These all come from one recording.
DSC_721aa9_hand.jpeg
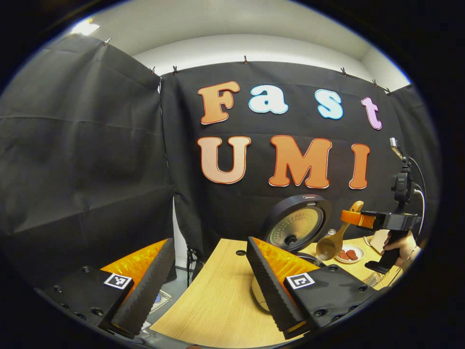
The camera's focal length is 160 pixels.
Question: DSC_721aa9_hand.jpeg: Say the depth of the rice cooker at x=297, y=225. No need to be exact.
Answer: roughly 43cm

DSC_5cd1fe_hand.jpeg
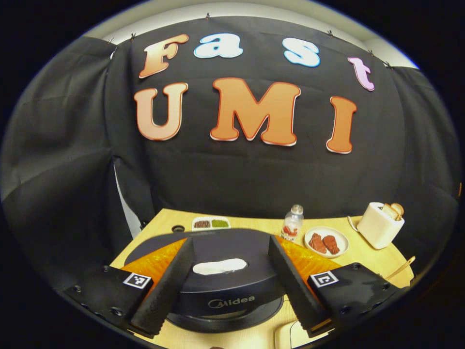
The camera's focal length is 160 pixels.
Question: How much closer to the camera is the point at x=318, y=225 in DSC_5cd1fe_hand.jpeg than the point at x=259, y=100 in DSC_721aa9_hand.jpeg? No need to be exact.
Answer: 22cm

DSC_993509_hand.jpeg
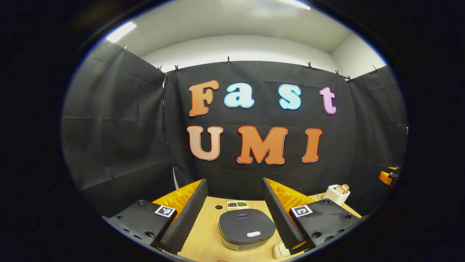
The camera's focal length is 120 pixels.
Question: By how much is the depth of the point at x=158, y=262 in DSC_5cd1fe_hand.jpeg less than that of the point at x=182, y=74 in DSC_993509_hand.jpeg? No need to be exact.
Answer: 83cm

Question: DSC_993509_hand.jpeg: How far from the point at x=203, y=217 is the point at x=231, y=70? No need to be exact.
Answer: roughly 131cm

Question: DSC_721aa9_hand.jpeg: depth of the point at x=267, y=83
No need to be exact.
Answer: roughly 81cm

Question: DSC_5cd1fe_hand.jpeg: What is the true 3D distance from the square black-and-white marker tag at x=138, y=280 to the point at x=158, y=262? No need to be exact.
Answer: roughly 3cm

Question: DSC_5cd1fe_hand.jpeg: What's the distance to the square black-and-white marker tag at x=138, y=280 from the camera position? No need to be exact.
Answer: roughly 6cm

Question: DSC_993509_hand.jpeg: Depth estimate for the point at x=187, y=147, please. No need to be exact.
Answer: roughly 98cm

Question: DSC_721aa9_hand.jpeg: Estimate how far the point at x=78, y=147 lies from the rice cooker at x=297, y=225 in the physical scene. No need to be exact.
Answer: roughly 83cm

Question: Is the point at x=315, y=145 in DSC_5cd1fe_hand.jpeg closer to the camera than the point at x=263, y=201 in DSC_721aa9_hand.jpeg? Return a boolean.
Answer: true

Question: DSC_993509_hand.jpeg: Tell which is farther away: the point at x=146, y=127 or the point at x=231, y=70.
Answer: the point at x=231, y=70

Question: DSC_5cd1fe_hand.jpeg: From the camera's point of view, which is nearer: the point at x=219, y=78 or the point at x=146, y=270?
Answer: the point at x=146, y=270

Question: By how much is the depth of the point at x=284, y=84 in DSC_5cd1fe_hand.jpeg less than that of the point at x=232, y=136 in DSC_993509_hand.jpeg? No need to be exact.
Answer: 35cm

